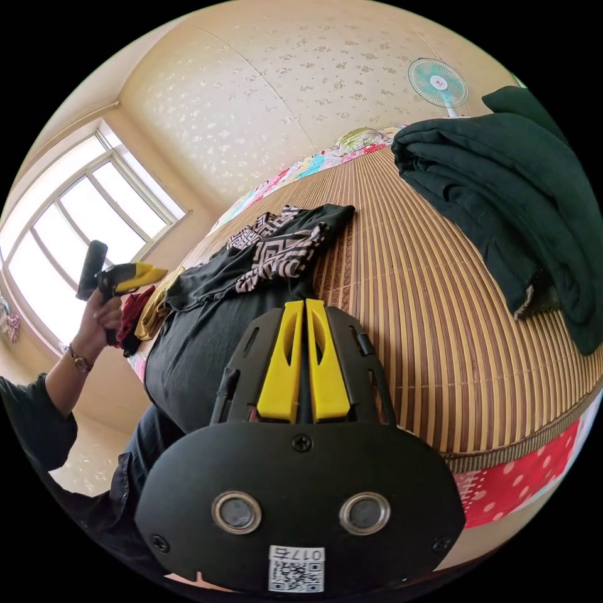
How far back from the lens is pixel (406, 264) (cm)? About 16.0 cm
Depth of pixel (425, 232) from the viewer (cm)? About 16.9 cm
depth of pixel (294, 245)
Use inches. About 10.2 in
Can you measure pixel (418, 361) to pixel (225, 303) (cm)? About 30.3 cm
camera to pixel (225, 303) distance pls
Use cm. About 30.6 cm
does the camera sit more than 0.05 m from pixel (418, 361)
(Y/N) Y
